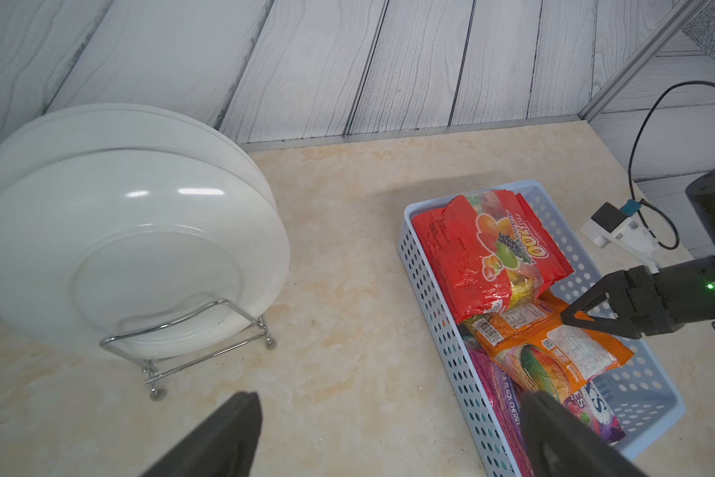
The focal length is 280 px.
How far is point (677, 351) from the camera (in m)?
0.482
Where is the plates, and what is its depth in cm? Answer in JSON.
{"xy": [129, 233], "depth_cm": 19.1}
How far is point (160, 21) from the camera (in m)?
0.317
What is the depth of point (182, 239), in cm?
21.0
